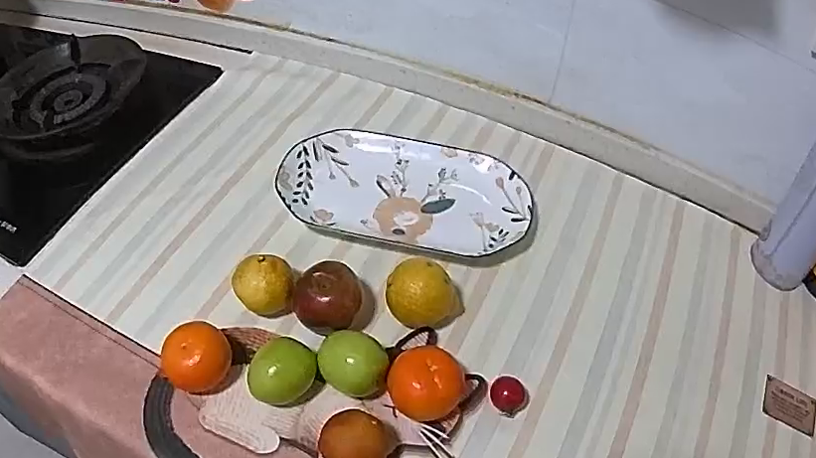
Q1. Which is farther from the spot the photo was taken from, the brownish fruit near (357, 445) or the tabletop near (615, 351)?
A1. That would be the tabletop.

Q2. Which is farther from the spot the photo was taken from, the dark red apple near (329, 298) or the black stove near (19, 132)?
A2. That would be the black stove.

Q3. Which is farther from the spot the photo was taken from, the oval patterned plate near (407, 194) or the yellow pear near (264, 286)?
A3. That would be the oval patterned plate.

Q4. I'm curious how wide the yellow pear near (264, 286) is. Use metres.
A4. Close to 0.060m.

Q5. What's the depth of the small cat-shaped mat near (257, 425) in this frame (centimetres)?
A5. 52.3cm.

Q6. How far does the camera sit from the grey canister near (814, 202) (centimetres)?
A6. 47.8cm.

